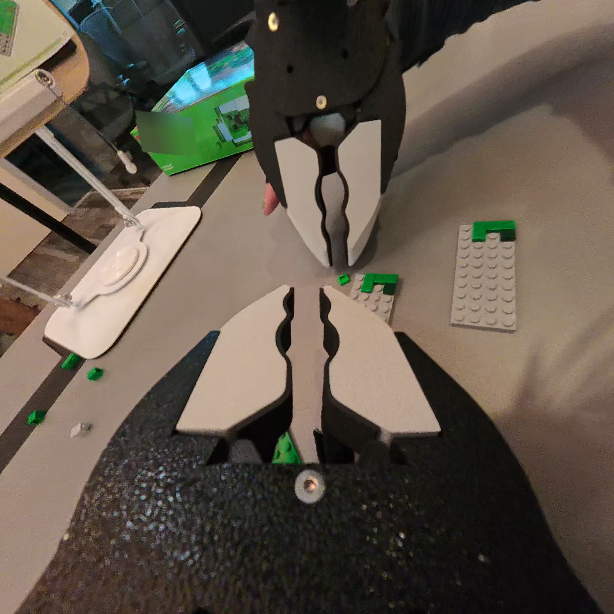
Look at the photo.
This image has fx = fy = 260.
Query: How far off is the spot at pixel (x=181, y=72) from the spot at pixel (x=210, y=21) (centimetres)? Leave out the unit.
Result: 237.5
Query: How far off is the spot at pixel (x=19, y=375) from the spot at pixel (x=293, y=241) (centimetres)? Leave out the unit.
Result: 37.8
Query: How far off is the spot at pixel (x=8, y=163) from the spot at pixel (x=255, y=354) (centimetres)? Leave out the unit.
Result: 384.9
Query: If I'm looking through this camera, how far away is the spot at pixel (x=210, y=21) (centimetres)? Leave out the unit.
Result: 92.4
Query: For this image, determine the depth of the spot at pixel (x=19, y=375). (in centimetres) Leave out the unit.
Result: 31.8
Query: I want the one farther from the camera, the spot at pixel (x=255, y=354) or the spot at pixel (x=8, y=163).
Result: spot at pixel (x=8, y=163)
